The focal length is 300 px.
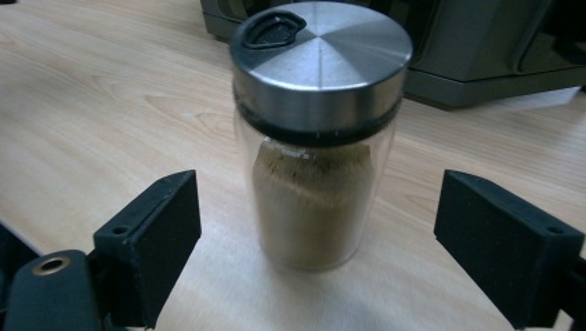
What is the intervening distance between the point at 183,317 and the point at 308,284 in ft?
0.22

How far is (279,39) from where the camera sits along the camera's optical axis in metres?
0.12

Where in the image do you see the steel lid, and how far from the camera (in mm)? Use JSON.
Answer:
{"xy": [321, 53], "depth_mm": 109}

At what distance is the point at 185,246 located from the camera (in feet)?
0.28

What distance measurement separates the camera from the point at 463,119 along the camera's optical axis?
0.850 ft

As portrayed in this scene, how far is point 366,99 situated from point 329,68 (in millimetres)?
17

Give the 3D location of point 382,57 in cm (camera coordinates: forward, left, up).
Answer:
(10.7, -3.2, 3.9)

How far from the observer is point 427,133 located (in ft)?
0.81

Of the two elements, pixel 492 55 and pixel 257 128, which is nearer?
pixel 257 128

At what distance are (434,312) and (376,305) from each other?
3.0 centimetres

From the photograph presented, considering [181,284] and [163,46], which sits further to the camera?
[163,46]

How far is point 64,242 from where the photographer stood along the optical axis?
0.18 meters

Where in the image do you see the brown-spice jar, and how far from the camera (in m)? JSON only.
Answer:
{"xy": [318, 138], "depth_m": 0.107}

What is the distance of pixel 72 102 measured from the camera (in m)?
0.28

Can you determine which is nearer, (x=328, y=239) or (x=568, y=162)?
(x=328, y=239)

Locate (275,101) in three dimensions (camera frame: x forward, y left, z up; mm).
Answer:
(100, 6, 21)

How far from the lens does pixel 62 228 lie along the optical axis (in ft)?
0.63

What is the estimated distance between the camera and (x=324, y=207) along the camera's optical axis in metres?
0.13

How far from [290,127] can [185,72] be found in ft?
0.83
